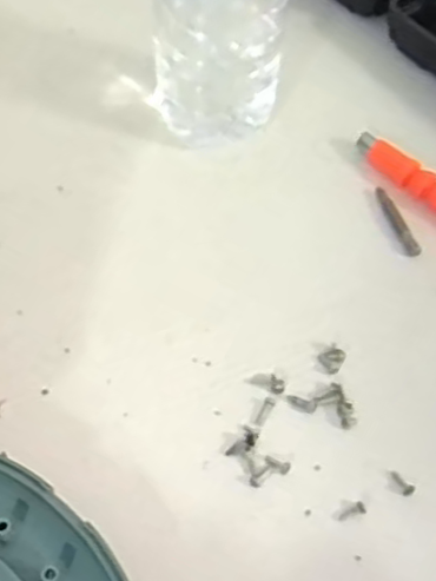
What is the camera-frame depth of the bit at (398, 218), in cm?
43.2
